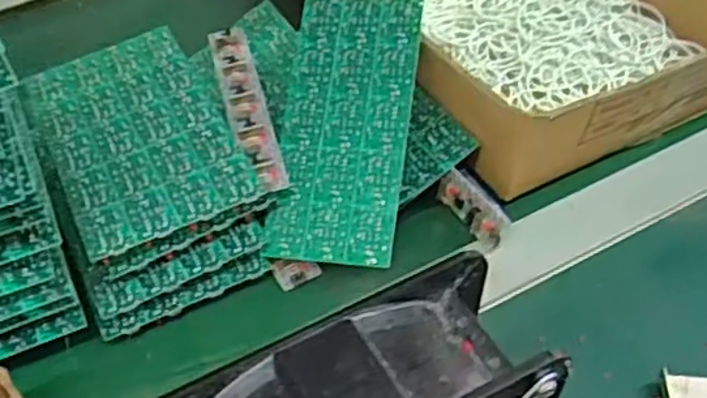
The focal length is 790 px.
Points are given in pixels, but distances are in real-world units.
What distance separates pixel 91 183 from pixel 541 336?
0.27 m

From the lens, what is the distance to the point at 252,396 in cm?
25.4

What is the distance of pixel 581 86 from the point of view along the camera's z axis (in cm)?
57.8

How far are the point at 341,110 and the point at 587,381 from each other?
0.703 feet

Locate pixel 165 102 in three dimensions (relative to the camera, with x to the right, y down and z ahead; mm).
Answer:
(-123, -63, 507)

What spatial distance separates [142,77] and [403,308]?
312mm

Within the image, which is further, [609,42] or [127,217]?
[609,42]

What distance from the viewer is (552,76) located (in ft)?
1.91

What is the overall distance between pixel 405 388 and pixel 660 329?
266 millimetres

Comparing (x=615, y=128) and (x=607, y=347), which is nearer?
(x=607, y=347)

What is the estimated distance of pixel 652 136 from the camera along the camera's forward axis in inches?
21.86

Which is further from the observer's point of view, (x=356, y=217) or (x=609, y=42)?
(x=609, y=42)

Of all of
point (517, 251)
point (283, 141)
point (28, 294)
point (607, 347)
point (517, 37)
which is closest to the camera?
point (28, 294)

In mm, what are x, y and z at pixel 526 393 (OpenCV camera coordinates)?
(57, 65, 266)

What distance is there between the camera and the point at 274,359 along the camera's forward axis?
0.26 m

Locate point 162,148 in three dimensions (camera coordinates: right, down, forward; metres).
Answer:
(-0.118, -0.031, 0.479)

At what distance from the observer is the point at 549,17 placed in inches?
24.38

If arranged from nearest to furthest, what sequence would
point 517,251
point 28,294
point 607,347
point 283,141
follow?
point 28,294
point 607,347
point 283,141
point 517,251

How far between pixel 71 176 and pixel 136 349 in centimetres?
11.1

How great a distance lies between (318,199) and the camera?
18.76 inches

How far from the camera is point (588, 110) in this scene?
0.48m

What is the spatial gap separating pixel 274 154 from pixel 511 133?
0.14 metres

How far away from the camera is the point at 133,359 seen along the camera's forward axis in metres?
0.44
